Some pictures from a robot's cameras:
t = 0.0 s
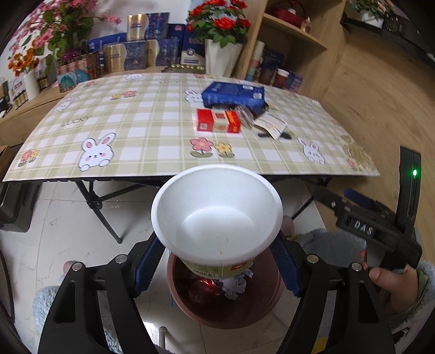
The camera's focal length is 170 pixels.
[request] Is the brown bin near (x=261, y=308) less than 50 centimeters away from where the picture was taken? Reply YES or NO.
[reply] YES.
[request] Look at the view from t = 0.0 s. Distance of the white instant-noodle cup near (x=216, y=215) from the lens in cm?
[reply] 12.8 centimeters.
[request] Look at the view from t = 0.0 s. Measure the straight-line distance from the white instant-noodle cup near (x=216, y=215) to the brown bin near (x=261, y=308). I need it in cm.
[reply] 31.2 centimeters.
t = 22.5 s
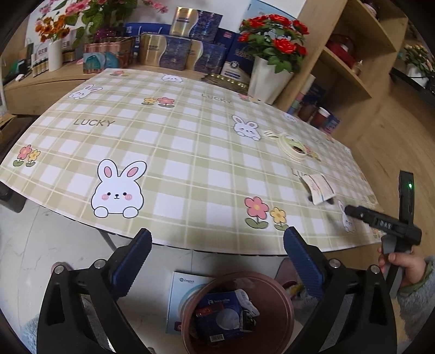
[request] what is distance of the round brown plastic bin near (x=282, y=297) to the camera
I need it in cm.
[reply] 30.7 centimeters.
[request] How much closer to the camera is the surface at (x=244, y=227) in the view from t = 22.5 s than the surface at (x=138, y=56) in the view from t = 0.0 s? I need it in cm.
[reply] 38.7 centimeters.
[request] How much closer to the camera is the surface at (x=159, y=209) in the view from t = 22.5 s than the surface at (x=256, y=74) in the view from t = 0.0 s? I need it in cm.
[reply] 61.1 centimeters.
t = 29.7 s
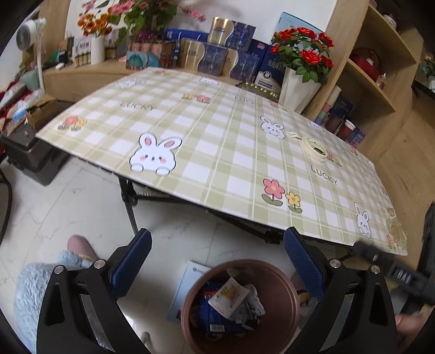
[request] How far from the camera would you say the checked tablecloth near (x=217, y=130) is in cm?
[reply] 33.0 centimeters.
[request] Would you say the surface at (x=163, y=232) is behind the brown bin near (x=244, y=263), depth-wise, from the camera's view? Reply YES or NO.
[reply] YES.
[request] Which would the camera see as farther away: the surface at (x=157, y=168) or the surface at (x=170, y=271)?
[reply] The surface at (x=170, y=271).
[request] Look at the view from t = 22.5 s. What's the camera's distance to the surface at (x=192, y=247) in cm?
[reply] 17.8 centimeters.
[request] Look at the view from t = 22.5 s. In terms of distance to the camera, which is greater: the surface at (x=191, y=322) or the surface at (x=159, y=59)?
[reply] The surface at (x=159, y=59).
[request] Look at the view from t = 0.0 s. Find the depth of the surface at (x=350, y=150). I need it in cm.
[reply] 41.9 centimeters.
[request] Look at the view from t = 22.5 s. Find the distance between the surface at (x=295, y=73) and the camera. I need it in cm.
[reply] 54.9 centimeters.
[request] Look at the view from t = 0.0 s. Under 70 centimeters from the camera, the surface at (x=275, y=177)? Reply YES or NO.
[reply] YES.
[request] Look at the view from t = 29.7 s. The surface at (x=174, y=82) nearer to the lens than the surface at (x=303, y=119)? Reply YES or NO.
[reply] YES.
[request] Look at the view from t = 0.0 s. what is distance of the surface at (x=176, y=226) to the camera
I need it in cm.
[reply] 11.4 centimeters.
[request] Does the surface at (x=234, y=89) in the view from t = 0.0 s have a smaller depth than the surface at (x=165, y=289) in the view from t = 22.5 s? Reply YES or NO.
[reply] YES.
